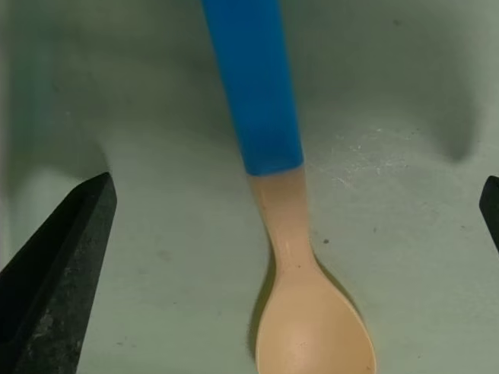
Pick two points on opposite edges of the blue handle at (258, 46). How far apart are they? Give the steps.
Actual size ≈ 1.4 cm
Edge pixels: (216, 57), (283, 40)
Size in the image = sqrt((283 - 216)^2 + (57 - 40)^2) = 69 px
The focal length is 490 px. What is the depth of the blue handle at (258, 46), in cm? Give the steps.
Depth = focal length * actual size / size in the image = 490 * 1.4 / 69 = 9.9 cm
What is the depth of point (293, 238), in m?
0.140
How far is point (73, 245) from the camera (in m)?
0.095
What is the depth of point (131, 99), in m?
0.121
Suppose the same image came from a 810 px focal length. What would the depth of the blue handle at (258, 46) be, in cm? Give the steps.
Depth = focal length * actual size / size in the image = 810 * 1.4 / 69 = 16.4 cm
